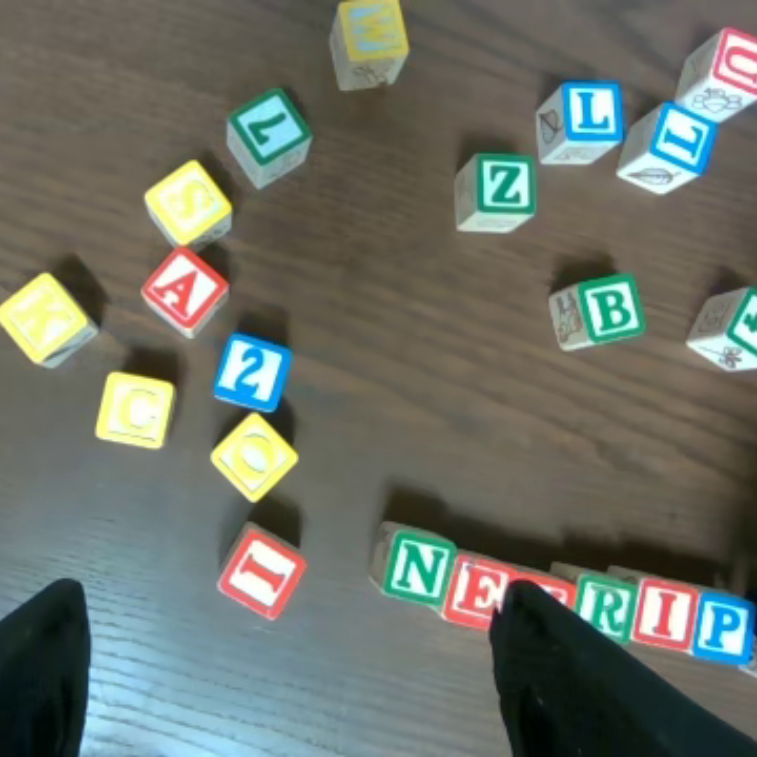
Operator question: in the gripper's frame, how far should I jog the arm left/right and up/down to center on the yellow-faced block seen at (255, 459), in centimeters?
Left by 1.4 cm, down by 9.5 cm.
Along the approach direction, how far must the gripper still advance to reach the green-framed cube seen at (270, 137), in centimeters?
26.4 cm.
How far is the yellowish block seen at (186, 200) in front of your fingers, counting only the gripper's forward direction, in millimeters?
246 mm.
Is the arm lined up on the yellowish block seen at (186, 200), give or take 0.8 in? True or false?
False.
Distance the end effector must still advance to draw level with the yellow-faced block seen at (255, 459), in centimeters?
18.9 cm.
